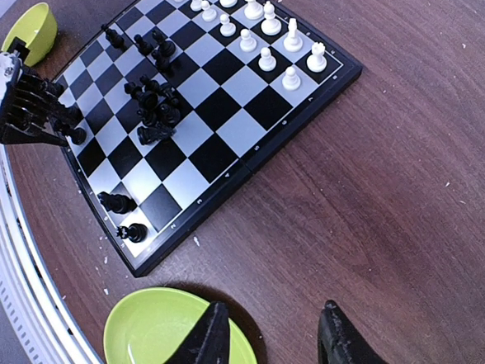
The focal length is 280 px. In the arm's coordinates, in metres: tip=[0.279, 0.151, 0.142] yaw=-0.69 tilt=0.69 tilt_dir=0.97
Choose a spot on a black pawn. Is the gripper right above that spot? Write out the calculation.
Black pawn: at (136, 232)
Going straight down, the gripper lands at: (284, 273)
Error right in the picture ≈ -0.123 m
Error up in the picture ≈ 0.033 m
Picture right, in the arm's axes = (cos(yaw), sin(yaw)) = (cos(-0.69), sin(-0.69)) = (0.771, -0.637)
Picture up, in the arm's axes = (-sin(yaw), cos(yaw)) = (0.637, 0.771)
Move = error right × picture right + error up × picture up = -0.123 × (0.771, -0.637) + 0.033 × (0.637, 0.771) = (-0.074, 0.104) m
New position = tip + move = (0.279, 0.151) + (-0.074, 0.104) = (0.205, 0.255) m
Length of the move = √((-0.074)² + 0.104²) = 0.128 m
Lined up (within 0.02 m)? 0.128 ≥ 0.02, so no
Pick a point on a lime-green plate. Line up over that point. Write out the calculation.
Lime-green plate: at (151, 322)
Going straight down, the gripper lands at: (284, 273)
Error right in the picture ≈ -0.123 m
Error up in the picture ≈ -0.052 m
Picture right, in the arm's axes = (cos(yaw), sin(yaw)) = (cos(-0.69), sin(-0.69)) = (0.771, -0.637)
Picture up, in the arm's axes = (-sin(yaw), cos(yaw)) = (0.637, 0.771)
Move = error right × picture right + error up × picture up = -0.123 × (0.771, -0.637) + (-0.052) × (0.637, 0.771) = (-0.128, 0.038) m
New position = tip + move = (0.279, 0.151) + (-0.128, 0.038) = (0.151, 0.189) m
Length of the move = √((-0.128)² + 0.038²) = 0.134 m
Already lined up (within 0.02 m)? 0.134 ≥ 0.02, so no
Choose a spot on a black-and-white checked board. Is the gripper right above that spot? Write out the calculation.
Black-and-white checked board: at (241, 115)
Going straight down, the gripper lands at: (284, 273)
Error right in the picture ≈ -0.033 m
Error up in the picture ≈ 0.133 m
Picture right, in the arm's axes = (cos(yaw), sin(yaw)) = (cos(-0.69), sin(-0.69)) = (0.771, -0.637)
Picture up, in the arm's axes = (-sin(yaw), cos(yaw)) = (0.637, 0.771)
Move = error right × picture right + error up × picture up = -0.033 × (0.771, -0.637) + 0.133 × (0.637, 0.771) = (0.059, 0.124) m
New position = tip + move = (0.279, 0.151) + (0.059, 0.124) = (0.338, 0.275) m
Length of the move = √(0.059² + 0.124²) = 0.137 m
Lined up (within 0.02 m)? 0.137 ≥ 0.02, so no
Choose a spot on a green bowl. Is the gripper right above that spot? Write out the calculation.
Green bowl: at (41, 30)
Going straight down, the gripper lands at: (284, 273)
Error right in the picture ≈ -0.323 m
Error up in the picture ≈ 0.288 m
Picture right, in the arm's axes = (cos(yaw), sin(yaw)) = (cos(-0.69), sin(-0.69)) = (0.771, -0.637)
Picture up, in the arm's axes = (-sin(yaw), cos(yaw)) = (0.637, 0.771)
Move = error right × picture right + error up × picture up = -0.323 × (0.771, -0.637) + 0.288 × (0.637, 0.771) = (-0.066, 0.428) m
New position = tip + move = (0.279, 0.151) + (-0.066, 0.428) = (0.213, 0.579) m
Length of the move = √((-0.066)² + 0.428²) = 0.433 m
Lined up (within 0.02 m)? 0.433 ≥ 0.02, so no
